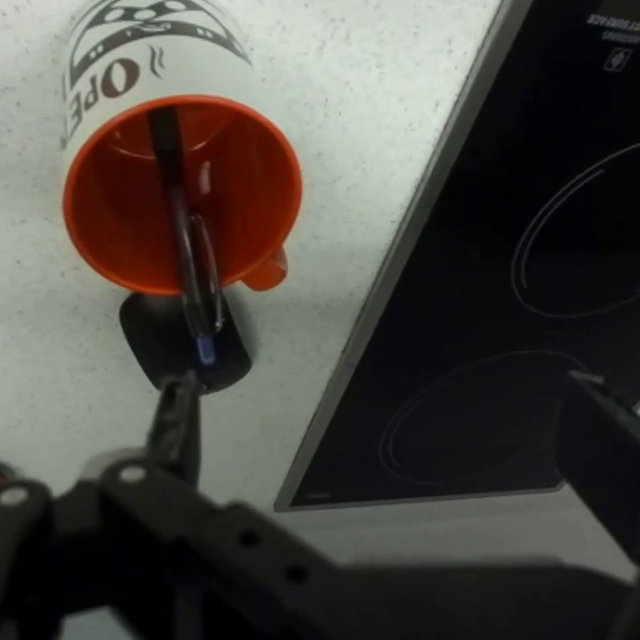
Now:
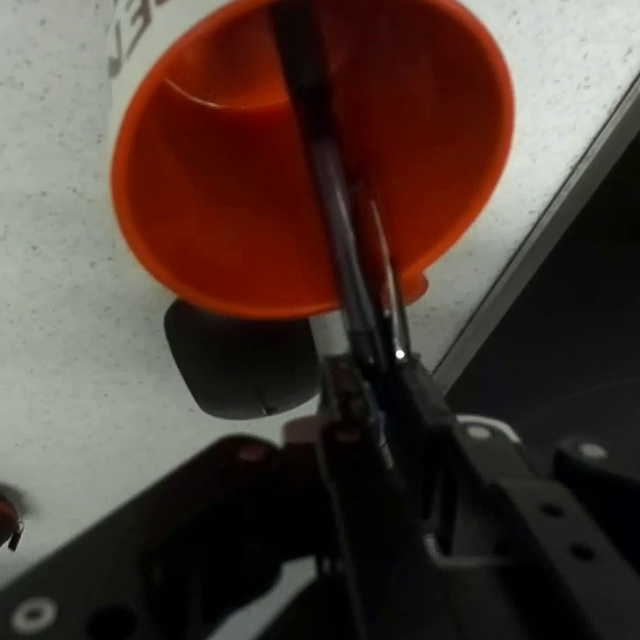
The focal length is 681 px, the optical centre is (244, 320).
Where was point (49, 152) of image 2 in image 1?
[26, 192]
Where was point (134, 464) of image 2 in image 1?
[106, 441]
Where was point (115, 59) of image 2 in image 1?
[63, 139]
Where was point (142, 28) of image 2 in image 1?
[77, 123]
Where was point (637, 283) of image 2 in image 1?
[488, 274]
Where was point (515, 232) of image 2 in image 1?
[384, 237]
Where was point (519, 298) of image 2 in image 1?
[396, 289]
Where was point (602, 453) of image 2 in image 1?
on the gripper
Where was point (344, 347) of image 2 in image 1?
[265, 334]
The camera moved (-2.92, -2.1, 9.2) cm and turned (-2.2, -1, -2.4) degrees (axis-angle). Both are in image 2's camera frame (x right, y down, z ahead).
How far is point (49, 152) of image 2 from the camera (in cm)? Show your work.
Match in image 1: (26, 192)
Lens distortion: small
With the camera's turn undone = (26, 192) rotated by (2.2, 1, 2.4) degrees = (43, 157)
Parallax in x = 43 - 49 = -6 px, too small to triangulate
Estimated depth ≈ 23.4 cm
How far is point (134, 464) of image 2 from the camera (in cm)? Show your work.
Match in image 1: (106, 441)
Lens distortion: small
With the camera's turn undone = (106, 441) rotated by (2.2, 1, 2.4) degrees = (115, 408)
Parallax in y = 408 - 464 = -56 px
Pixels from centre = 408 - 320 = 88 px
Depth = (focal length × move down - pixels from centre × move ahead) / parallax = (681 × (-2.1) - 88 × 9.2) / (-56) = (-1430.1 - 809.6) / (-56) = -2239.7 / (-56) = 40.0 cm
